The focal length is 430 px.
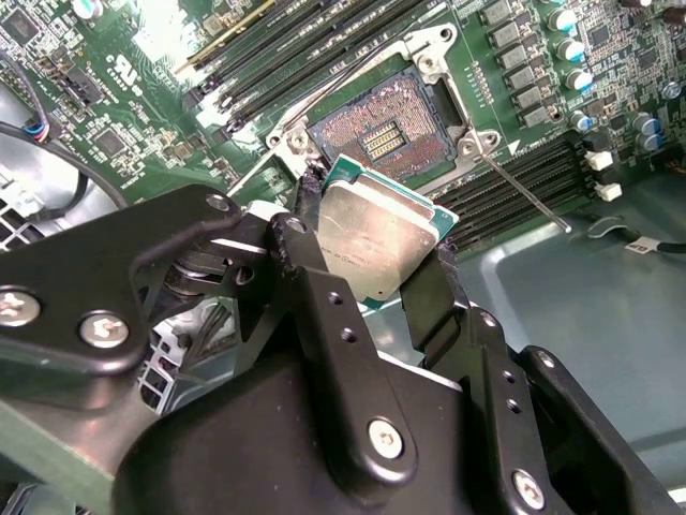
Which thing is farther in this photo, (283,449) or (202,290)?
(202,290)

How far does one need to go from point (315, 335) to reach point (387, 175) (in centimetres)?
15.9

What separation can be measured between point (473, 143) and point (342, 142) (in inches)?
2.56

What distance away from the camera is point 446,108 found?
0.203 m

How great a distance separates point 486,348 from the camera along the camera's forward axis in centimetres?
10.3

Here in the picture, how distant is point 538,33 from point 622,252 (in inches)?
4.37

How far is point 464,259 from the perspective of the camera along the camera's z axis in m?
0.256

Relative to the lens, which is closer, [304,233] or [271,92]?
[304,233]

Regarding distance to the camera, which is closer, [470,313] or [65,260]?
[65,260]

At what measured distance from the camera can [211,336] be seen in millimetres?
311

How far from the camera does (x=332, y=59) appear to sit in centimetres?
19.2

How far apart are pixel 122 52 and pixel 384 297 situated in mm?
163

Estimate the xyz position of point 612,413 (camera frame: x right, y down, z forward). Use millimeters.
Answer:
(100, 59, 155)

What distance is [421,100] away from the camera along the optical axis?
201 mm

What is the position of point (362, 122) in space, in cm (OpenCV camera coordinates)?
(1.0, -6.5, 20.7)

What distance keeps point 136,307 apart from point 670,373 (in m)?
0.182

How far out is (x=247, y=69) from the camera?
19.4 cm

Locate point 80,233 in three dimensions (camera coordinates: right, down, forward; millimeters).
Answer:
(-47, -4, 75)

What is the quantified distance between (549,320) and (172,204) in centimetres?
17.7

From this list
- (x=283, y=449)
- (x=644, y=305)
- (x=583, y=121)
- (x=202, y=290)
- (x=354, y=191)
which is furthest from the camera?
(x=583, y=121)

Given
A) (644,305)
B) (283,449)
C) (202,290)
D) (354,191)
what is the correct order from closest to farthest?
1. (283,449)
2. (202,290)
3. (354,191)
4. (644,305)

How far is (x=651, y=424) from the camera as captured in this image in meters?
0.147

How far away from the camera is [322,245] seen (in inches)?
5.81
